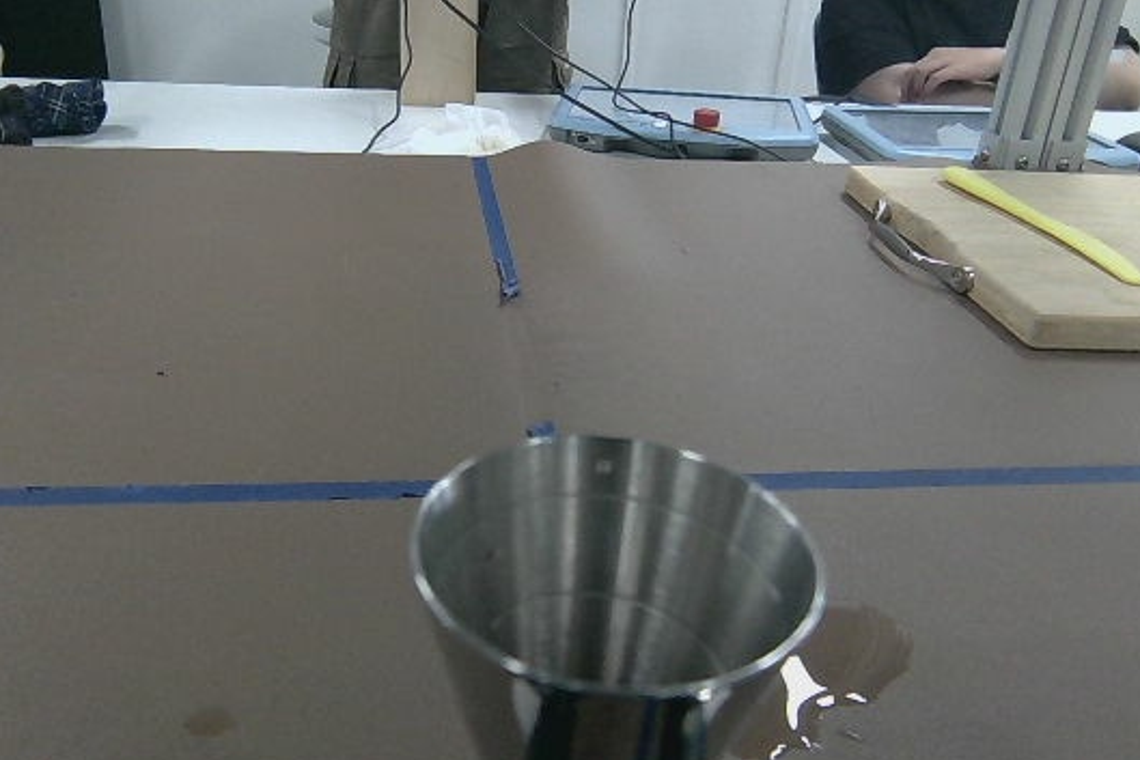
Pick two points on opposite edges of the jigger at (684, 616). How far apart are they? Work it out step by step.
Actual size ≈ 4.9 cm
Edge pixels: (452, 694), (825, 570)
Size in pixels = sqrt((825 - 452)^2 + (694 - 570)^2) = 393 px
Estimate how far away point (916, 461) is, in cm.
36.3
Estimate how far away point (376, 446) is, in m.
0.353
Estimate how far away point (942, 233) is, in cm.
53.9
